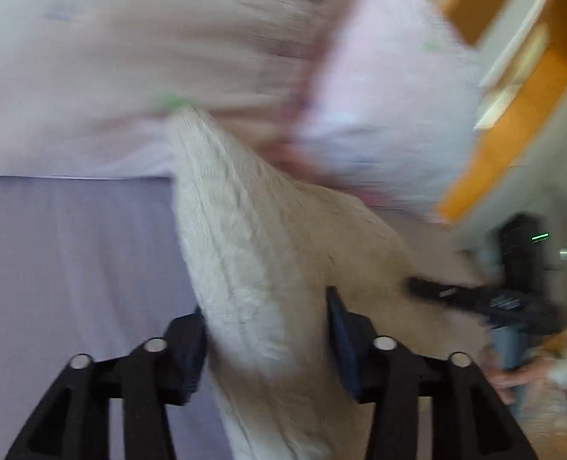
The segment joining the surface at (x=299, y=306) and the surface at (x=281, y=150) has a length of 20 centimetres.
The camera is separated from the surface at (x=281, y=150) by 27 centimetres.
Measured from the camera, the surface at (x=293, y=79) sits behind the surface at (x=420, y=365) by 17 centimetres.
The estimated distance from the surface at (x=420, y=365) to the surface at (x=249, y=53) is 22 centimetres.
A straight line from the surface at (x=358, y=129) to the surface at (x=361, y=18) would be 13 centimetres long.
